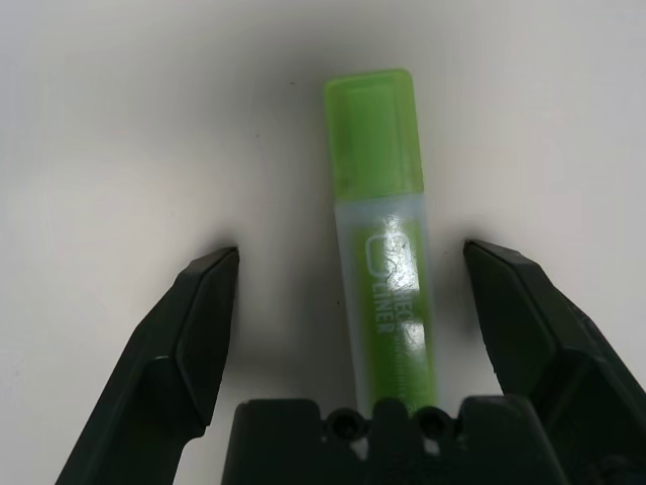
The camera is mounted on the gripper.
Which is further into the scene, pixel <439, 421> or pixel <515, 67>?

Pixel <515, 67>, I'd say.

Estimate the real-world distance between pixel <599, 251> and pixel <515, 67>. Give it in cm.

That's roughly 6.0 centimeters.

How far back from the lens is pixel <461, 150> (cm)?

11.9 centimeters.

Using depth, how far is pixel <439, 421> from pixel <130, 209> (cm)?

Best guess: 10.7 centimeters.

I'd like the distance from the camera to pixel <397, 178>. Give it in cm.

The camera is 10.6 centimeters from pixel <397, 178>.

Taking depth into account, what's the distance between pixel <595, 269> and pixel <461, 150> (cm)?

Around 5.4 centimeters.

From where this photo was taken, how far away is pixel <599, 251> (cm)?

I'd estimate 11.9 centimeters.

